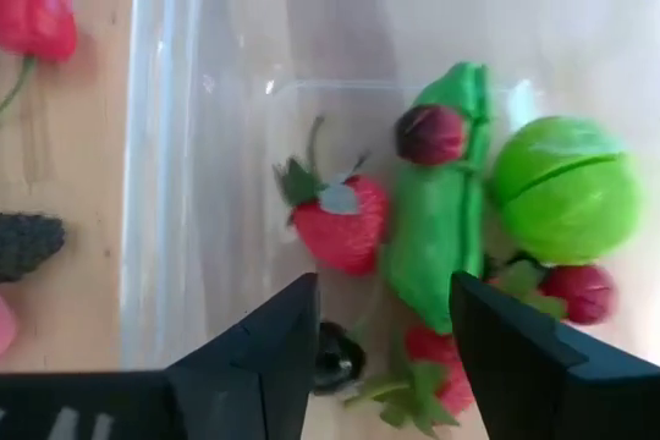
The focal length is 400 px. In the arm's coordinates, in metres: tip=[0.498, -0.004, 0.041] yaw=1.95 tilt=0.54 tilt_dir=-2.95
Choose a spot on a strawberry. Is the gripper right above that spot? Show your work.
Strawberry: at (341, 226)
Where the gripper would land: (369, 288)
Gap right in the image ≈ -0.012 m
Gap up in the image ≈ 0.020 m
Image right, in the arm's axes = (cos(yaw), sin(yaw)) = (cos(1.95), sin(1.95)) = (-0.370, 0.929)
Image up, in the arm's axes = (-sin(yaw), cos(yaw)) = (-0.929, -0.370)
Move = gap right × image right + gap up × image up = -0.012 × (-0.370, 0.929) + 0.020 × (-0.929, -0.370) = (-0.014, -0.019) m
Goal = tip + move = (0.498, -0.004) + (-0.014, -0.019) = (0.484, -0.023) m
Length of the move = √((-0.014)² + (-0.019)²) = 0.024 m
Lined up (within 0.02 m)? 0.024 ≥ 0.02, so no
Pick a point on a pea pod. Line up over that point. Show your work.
Pea pod: at (440, 201)
Where the gripper would land: (369, 288)
Gap right in the image ≈ 0.019 m
Gap up in the image ≈ 0.028 m
Image right, in the arm's axes = (cos(yaw), sin(yaw)) = (cos(1.95), sin(1.95)) = (-0.370, 0.929)
Image up, in the arm's axes = (-sin(yaw), cos(yaw)) = (-0.929, -0.370)
Move = gap right × image right + gap up × image up = 0.019 × (-0.370, 0.929) + 0.028 × (-0.929, -0.370) = (-0.033, 0.007) m
Goal = tip + move = (0.498, -0.004) + (-0.033, 0.007) = (0.465, 0.003) m
Length of the move = √((-0.033)² + 0.007²) = 0.034 m
Lined up already (within 0.02 m)? 0.034 ≥ 0.02, so no
